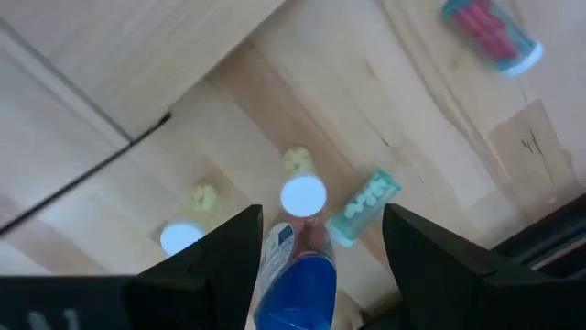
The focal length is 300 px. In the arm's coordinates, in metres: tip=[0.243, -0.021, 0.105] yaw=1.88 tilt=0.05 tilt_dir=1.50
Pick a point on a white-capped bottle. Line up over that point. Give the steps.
White-capped bottle: pixel (304, 194)
Spot straight below the gripper: (304, 132)
Offset right in the picture ≈ -0.004 m
Offset up in the picture ≈ -0.021 m
Picture right, in the arm's axes = (cos(yaw), sin(yaw)) = (cos(1.88), sin(1.88)) = (-0.304, 0.953)
Picture up, in the arm's axes = (-sin(yaw), cos(yaw)) = (-0.953, -0.304)
Move = offset right × picture right + offset up × picture up = -0.004 × (-0.304, 0.953) + (-0.021) × (-0.953, -0.304) = (0.021, 0.003) m
Goal = tip + move = (0.243, -0.021) + (0.021, 0.003) = (0.264, -0.018) m
Length of the move = √(0.021² + 0.003²) = 0.021 m
Lined up before the move (within 0.02 m)? 0.021 ≥ 0.02, so no
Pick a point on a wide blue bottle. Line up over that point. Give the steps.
Wide blue bottle: pixel (298, 284)
Spot straight below the gripper: (304, 132)
Offset right in the picture ≈ -0.009 m
Offset up in the picture ≈ -0.070 m
Picture right, in the arm's axes = (cos(yaw), sin(yaw)) = (cos(1.88), sin(1.88)) = (-0.304, 0.953)
Picture up, in the arm's axes = (-sin(yaw), cos(yaw)) = (-0.953, -0.304)
Move = offset right × picture right + offset up × picture up = -0.009 × (-0.304, 0.953) + (-0.070) × (-0.953, -0.304) = (0.069, 0.013) m
Goal = tip + move = (0.243, -0.021) + (0.069, 0.013) = (0.312, -0.008) m
Length of the move = √(0.069² + 0.013²) = 0.070 m
Lined up before the move (within 0.02 m)? 0.070 ≥ 0.02, so no
